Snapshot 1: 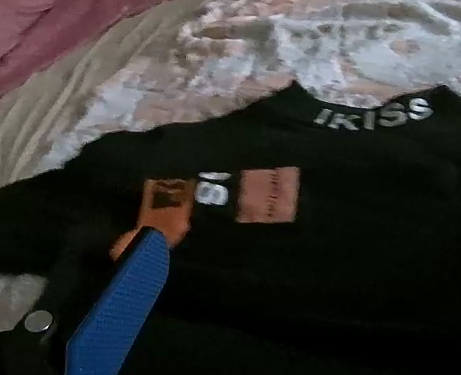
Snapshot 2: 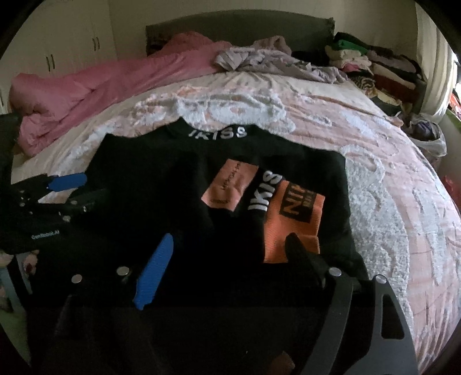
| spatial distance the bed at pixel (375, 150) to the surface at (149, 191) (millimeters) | 398 |
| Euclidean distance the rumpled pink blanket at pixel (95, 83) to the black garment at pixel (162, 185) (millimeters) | 862 |
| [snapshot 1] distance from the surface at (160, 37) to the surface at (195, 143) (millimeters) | 362 |
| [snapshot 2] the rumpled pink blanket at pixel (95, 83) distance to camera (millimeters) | 565 |
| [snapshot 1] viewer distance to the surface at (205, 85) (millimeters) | 464 |
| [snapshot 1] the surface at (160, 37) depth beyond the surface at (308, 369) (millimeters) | 448 |
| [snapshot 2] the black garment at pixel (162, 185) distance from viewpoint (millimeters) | 191 |
